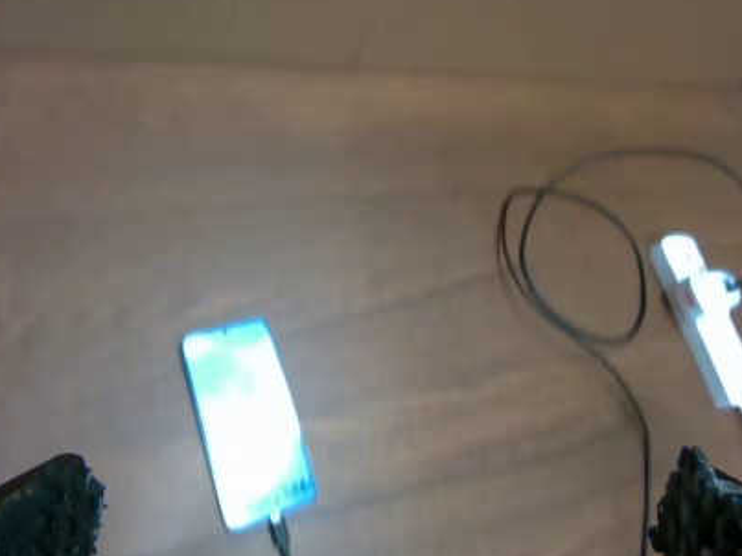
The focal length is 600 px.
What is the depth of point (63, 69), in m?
0.56
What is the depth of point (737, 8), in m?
0.77
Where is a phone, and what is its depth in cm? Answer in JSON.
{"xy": [251, 431], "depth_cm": 48.5}
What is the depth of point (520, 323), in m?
0.63
